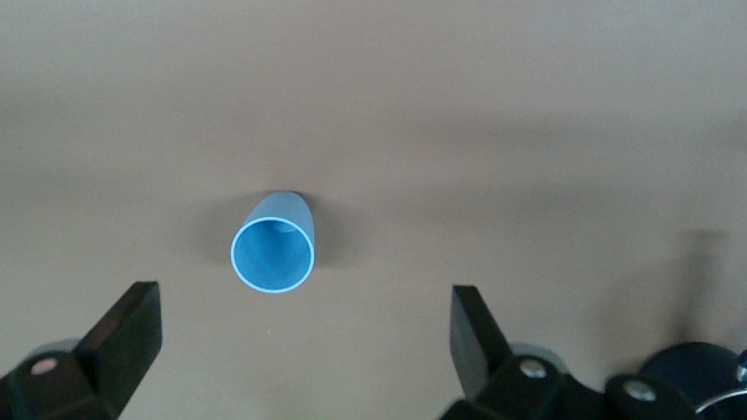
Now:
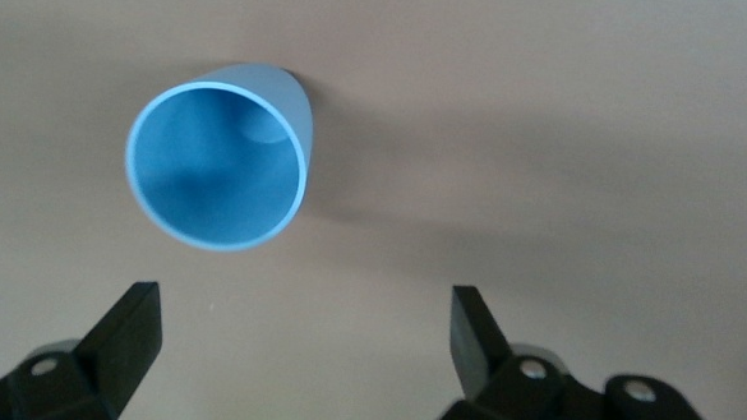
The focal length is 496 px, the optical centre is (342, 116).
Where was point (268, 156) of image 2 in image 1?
[290, 239]
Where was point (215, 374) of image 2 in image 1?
[275, 375]
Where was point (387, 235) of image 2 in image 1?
[364, 273]
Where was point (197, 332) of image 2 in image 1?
[261, 349]
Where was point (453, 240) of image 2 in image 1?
[401, 270]
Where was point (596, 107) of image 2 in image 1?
[463, 186]
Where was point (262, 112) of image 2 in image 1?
[284, 215]
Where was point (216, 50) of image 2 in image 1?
[255, 186]
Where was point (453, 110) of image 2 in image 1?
[387, 199]
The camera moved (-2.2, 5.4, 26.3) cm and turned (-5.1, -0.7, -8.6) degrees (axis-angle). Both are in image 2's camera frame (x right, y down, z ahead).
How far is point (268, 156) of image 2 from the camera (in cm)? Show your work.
Same point in image 1: (290, 239)
Lens distortion: small
With the camera's turn undone = (290, 239) rotated by (5.1, 0.7, 8.6) degrees = (283, 185)
Parallax in y = 185 − 156 = 29 px
Pixels from centre = 185 − 116 = 69 px
Depth = (focal length × move down − pixels from centre × move ahead) ÷ parallax = (496 × 5.4 − 69 × 26.3) ÷ 29 = (2678.4 − 1814.7) ÷ 29 = 863.7 ÷ 29 = 29.8 cm
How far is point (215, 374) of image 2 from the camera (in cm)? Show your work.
Same point in image 1: (275, 375)
Lens distortion: small
With the camera's turn undone = (275, 375) rotated by (5.1, 0.7, 8.6) degrees = (251, 309)
Parallax in y = 309 − 374 = -65 px
Pixels from centre = 309 − 116 = 193 px
Depth = (focal length × move down − pixels from centre × move ahead) ÷ parallax = (496 × 5.4 − 193 × 26.3) ÷ (-65) = (2678.4 − 5075.9) ÷ (-65) = -2397.5 ÷ (-65) = 36.9 cm
